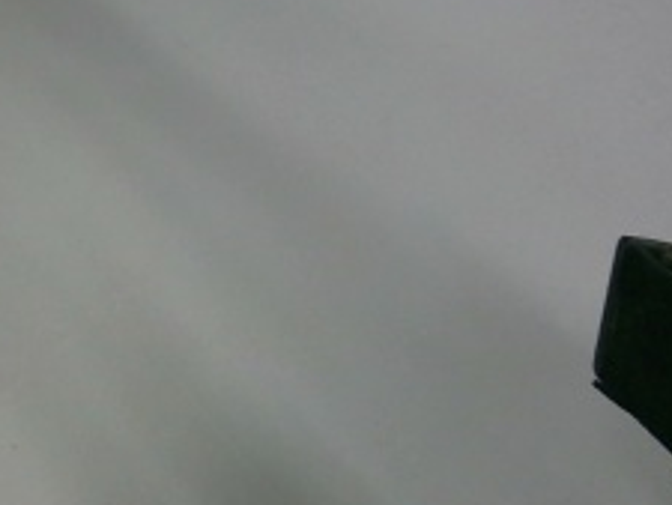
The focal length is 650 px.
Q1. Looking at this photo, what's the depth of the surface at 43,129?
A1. 203 mm

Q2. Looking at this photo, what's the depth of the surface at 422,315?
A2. 175 mm

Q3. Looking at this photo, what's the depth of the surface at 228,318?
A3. 173 mm

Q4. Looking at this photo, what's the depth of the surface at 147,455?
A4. 154 mm

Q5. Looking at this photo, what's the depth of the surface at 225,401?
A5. 161 mm

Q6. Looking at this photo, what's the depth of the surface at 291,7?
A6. 234 mm

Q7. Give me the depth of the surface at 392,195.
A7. 194 mm

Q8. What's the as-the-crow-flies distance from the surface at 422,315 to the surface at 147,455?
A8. 78 mm

